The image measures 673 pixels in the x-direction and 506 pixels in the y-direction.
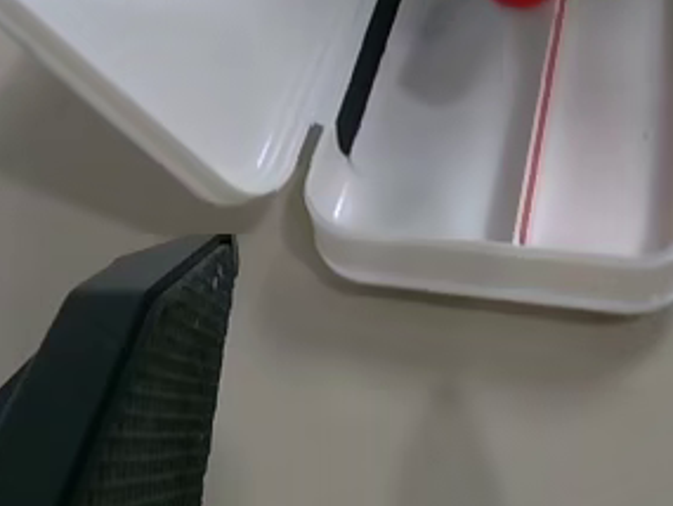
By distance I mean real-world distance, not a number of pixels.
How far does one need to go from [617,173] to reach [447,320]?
52 millimetres

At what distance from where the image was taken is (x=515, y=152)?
8.45 inches

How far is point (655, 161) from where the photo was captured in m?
0.205

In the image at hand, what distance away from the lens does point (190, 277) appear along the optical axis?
8.7cm

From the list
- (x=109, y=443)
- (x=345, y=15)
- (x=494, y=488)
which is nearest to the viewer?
(x=109, y=443)

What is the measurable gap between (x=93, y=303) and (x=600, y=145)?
15.8 centimetres

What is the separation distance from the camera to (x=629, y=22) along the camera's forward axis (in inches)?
9.04

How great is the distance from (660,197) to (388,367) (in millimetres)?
70

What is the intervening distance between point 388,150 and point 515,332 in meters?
0.058

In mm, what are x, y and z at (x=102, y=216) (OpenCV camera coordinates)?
(-57, -9, 234)

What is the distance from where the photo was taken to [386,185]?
21.9 cm

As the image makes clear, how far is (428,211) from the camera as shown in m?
0.212

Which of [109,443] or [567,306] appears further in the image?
[567,306]

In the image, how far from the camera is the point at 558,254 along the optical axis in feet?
0.609

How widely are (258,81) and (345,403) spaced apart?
0.075 meters

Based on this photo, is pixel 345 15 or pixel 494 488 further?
pixel 345 15

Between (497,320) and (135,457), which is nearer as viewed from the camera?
(135,457)

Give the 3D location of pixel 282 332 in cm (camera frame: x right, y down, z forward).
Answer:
(-1.1, 1.7, 20.5)

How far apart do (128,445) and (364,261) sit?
13.4cm

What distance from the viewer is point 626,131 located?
21.1 centimetres

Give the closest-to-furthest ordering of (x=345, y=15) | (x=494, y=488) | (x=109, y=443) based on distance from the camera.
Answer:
(x=109, y=443) < (x=494, y=488) < (x=345, y=15)

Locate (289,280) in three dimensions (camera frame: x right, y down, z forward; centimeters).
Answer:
(-1.0, 0.6, 21.3)

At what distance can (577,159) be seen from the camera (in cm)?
20.9
